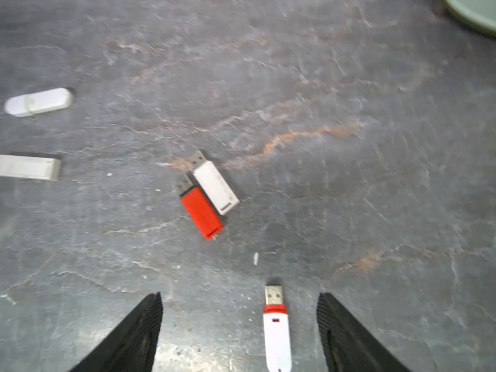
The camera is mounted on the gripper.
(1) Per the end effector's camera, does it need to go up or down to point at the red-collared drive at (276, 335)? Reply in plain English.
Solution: Down, as the camera sees it.
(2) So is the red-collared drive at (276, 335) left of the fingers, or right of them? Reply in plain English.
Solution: Right.
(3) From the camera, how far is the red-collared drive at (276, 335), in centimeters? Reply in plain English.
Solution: It's roughly 14.7 cm from the lens.
